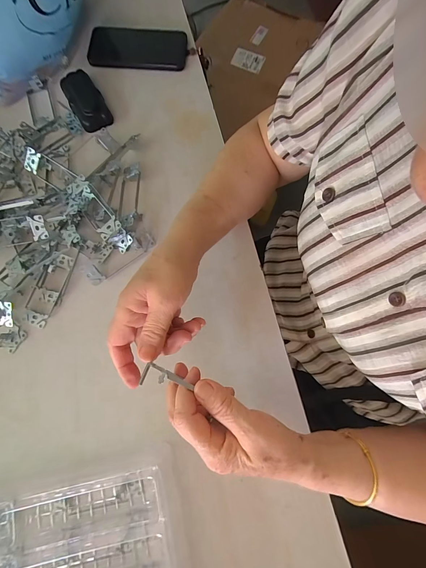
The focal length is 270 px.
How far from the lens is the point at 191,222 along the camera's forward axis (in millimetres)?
310

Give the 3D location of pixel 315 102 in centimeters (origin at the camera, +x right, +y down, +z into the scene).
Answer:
(10.1, -17.8, 26.9)

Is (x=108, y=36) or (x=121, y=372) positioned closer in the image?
(x=121, y=372)

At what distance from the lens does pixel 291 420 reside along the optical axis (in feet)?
1.10

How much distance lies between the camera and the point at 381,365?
0.25 m

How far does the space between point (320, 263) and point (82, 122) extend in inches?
16.98

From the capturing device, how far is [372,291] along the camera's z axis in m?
0.25

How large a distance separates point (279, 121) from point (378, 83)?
119 millimetres

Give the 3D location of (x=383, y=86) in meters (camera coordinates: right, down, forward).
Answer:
(0.130, -0.151, 0.210)

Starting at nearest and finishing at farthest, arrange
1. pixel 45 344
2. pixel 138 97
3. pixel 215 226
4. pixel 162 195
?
pixel 215 226 < pixel 45 344 < pixel 162 195 < pixel 138 97

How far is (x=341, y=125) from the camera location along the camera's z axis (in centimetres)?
24.4

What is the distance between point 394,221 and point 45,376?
433 mm

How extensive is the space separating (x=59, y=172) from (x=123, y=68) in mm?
224

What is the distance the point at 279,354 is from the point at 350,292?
0.470 ft

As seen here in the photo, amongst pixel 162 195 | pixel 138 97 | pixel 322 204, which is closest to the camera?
pixel 322 204

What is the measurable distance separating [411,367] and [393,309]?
0.161 feet

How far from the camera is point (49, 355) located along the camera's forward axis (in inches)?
14.66

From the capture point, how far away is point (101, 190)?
1.412 feet

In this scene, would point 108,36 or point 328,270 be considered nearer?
point 328,270

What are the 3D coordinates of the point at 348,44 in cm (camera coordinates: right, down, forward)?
(11.0, -19.5, 22.4)

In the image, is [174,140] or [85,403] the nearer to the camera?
[85,403]

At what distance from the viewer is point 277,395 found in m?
0.35

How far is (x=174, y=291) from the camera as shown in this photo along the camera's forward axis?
0.27m
